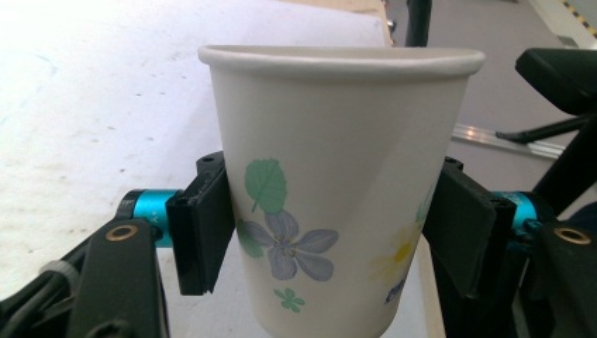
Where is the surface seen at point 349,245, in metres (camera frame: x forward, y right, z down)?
(0.073, 0.013, 0.019)

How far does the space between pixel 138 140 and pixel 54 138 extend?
0.058m

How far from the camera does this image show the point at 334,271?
78 millimetres

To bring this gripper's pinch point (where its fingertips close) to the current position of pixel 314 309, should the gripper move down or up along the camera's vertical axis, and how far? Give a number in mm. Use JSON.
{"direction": "down", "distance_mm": 33}

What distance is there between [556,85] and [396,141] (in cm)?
29.7

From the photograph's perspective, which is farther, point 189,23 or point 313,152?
point 189,23

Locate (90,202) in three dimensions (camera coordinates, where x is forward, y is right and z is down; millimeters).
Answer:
(189, -129, 22)

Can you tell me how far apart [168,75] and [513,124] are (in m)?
1.283

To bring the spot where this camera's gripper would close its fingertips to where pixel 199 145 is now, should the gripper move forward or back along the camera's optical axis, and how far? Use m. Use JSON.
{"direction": "forward", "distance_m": 0.114}

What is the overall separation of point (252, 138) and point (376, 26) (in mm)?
381

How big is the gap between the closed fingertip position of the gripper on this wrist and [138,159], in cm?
15.9

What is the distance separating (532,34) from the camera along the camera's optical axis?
172.7cm

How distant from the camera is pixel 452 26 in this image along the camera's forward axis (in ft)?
5.532

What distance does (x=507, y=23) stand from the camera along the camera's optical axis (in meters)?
1.797

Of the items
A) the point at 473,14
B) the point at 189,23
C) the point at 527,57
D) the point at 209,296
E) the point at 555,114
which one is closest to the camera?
the point at 209,296

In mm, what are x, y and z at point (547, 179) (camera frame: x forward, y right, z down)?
(415, 342, 17)

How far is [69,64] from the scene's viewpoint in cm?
27.5

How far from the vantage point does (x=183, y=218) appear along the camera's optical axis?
0.072 metres

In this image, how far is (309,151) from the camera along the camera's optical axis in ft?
0.203

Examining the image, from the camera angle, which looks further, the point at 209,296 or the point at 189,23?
the point at 189,23

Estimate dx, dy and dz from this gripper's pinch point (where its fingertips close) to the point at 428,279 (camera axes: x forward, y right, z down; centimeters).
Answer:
(6.6, 6.6, 5.9)

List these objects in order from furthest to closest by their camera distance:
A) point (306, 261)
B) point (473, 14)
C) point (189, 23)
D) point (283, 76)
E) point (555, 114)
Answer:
point (473, 14) > point (555, 114) > point (189, 23) > point (306, 261) > point (283, 76)

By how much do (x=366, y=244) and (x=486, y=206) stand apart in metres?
0.028

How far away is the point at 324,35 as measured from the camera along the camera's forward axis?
1.175ft

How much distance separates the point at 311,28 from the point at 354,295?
34.7 centimetres

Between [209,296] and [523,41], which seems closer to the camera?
[209,296]

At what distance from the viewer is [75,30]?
12.27 inches
